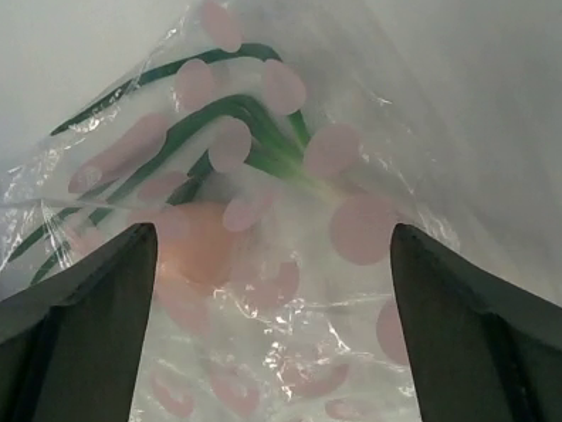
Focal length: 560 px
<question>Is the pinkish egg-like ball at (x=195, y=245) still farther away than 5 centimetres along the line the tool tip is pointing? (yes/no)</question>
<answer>yes</answer>
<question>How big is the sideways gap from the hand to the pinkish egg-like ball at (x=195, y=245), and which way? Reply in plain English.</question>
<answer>Relative to the jaws, the side-to-side position of the pinkish egg-like ball at (x=195, y=245) is 4.0 centimetres left.</answer>
